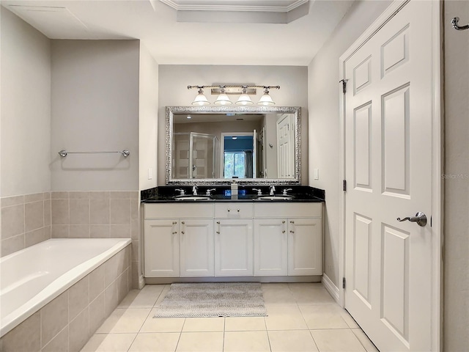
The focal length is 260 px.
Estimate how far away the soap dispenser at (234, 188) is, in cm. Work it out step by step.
Endpoints: (234, 179), (234, 196)
Actual size ≈ 20.5 cm
Apparent size = 196 - 179 = 17 px
Depth = focal length × actual size / apparent size = 260 × 20.5 / 17 = 313.5 cm
